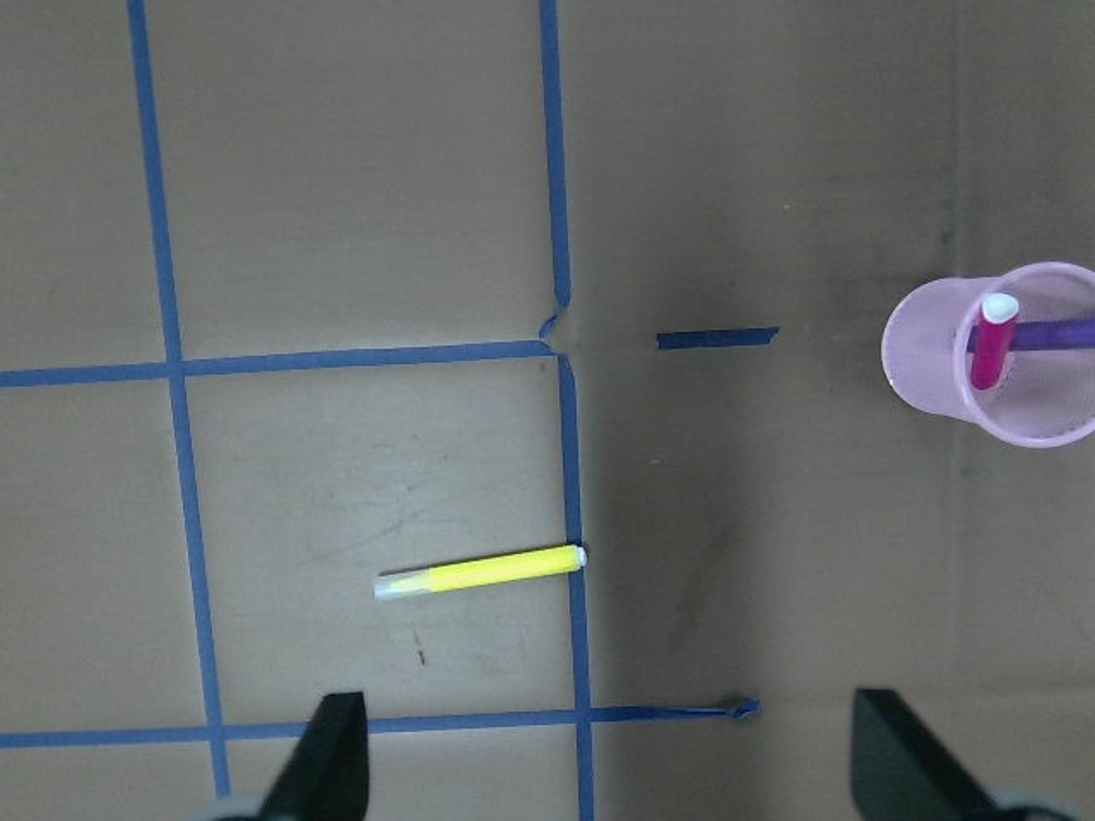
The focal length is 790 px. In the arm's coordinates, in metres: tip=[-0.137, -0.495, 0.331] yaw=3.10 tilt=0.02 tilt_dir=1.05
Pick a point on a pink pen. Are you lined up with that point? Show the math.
Pink pen: at (1001, 307)
Spot straight below the gripper: (577, 439)
Gap right in the picture ≈ 0.194 m
Gap up in the picture ≈ 0.079 m
Picture right, in the arm's axes = (cos(yaw), sin(yaw)) = (cos(3.10), sin(3.10)) = (-0.999, 0.042)
Picture up, in the arm's axes = (-sin(yaw), cos(yaw)) = (-0.042, -0.999)
Move = gap right × picture right + gap up × picture up = 0.194 × (-0.999, 0.042) + 0.079 × (-0.042, -0.999) = (-0.197, -0.071) m
Target = tip + move = (-0.137, -0.495) + (-0.197, -0.071) = (-0.334, -0.566) m
Distance to move = √((-0.197)² + (-0.071)²) = 0.209 m
Lined up (within 0.02 m)? 0.209 ≥ 0.02, so no
